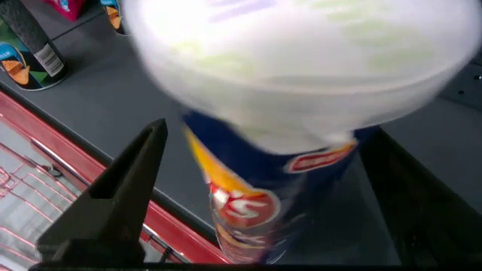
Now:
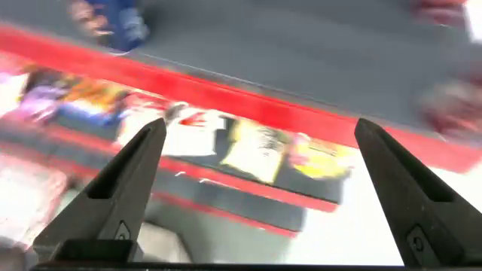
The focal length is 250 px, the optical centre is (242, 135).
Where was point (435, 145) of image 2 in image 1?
out of view
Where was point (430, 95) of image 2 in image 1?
out of view
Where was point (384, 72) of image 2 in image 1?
out of view
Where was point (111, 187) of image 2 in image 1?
on the gripper
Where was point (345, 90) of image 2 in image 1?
out of view
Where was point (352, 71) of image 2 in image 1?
out of view
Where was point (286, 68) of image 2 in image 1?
out of view
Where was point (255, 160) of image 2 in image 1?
out of view
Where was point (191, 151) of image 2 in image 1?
out of view
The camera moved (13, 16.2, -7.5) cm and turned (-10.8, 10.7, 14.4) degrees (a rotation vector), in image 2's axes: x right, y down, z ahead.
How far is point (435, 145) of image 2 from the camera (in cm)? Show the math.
In image 1: out of view, so can't triangulate
Depth ≈ 27.3 cm
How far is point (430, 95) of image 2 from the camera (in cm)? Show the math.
In image 1: out of view, so can't triangulate
Depth ≈ 29.2 cm
